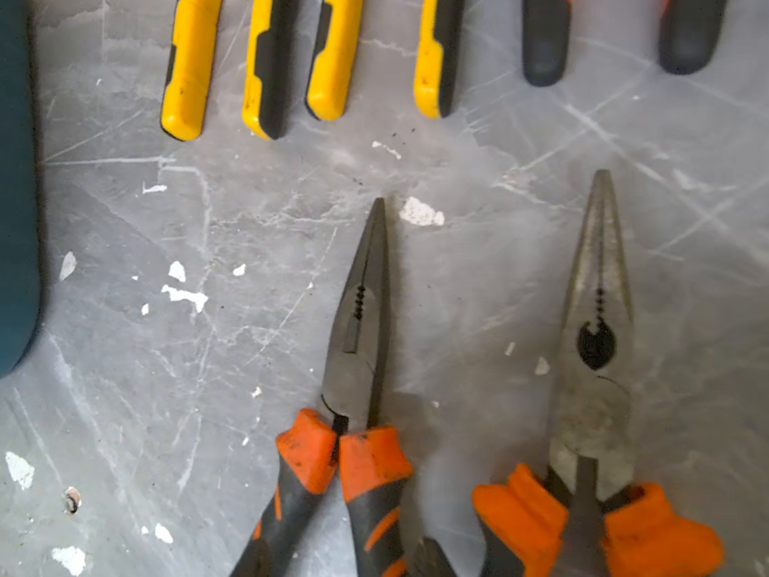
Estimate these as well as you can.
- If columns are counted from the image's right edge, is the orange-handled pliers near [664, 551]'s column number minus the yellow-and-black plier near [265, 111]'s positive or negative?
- Negative
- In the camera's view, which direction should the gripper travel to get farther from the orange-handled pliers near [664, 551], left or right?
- Left
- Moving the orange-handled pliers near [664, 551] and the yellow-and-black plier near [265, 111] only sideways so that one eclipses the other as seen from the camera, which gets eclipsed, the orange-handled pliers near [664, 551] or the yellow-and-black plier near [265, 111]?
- The yellow-and-black plier
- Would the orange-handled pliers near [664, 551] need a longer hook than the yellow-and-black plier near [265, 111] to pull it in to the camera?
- No
